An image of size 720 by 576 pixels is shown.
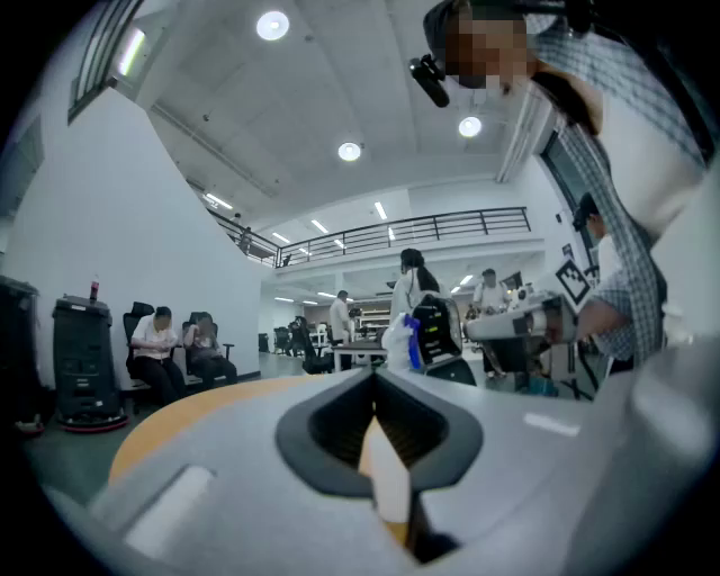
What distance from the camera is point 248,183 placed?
3.420 m

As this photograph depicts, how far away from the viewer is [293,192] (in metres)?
3.947

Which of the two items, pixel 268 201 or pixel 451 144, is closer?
pixel 451 144

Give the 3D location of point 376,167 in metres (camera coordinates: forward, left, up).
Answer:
(3.398, -0.278, 2.741)

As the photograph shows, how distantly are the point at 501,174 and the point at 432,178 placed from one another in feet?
5.015

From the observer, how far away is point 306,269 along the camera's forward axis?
370.8cm

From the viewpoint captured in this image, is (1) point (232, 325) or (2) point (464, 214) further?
(2) point (464, 214)

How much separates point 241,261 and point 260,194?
2772 mm

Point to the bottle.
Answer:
(399, 338)

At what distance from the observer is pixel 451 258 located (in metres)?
2.873

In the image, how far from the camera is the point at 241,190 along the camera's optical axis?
354.3 centimetres

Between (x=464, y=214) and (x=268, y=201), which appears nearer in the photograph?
(x=464, y=214)

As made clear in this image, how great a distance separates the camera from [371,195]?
11.584ft

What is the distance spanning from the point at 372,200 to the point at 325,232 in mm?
1962

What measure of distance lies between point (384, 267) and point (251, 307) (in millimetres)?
2414

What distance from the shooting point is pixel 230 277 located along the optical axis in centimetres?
203.9

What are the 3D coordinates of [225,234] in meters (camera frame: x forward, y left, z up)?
(1.948, 1.945, 0.741)

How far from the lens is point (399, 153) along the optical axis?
314.5cm
